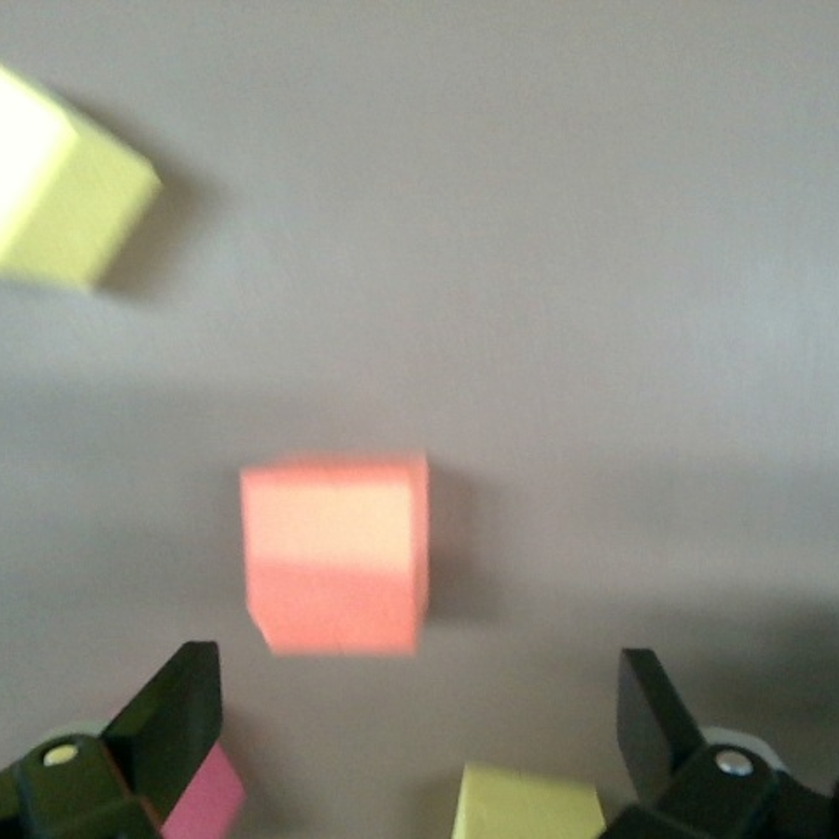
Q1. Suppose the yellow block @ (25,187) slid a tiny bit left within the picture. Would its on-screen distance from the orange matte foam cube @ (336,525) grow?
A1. yes

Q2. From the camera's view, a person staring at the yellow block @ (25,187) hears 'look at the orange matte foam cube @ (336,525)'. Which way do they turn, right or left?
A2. right

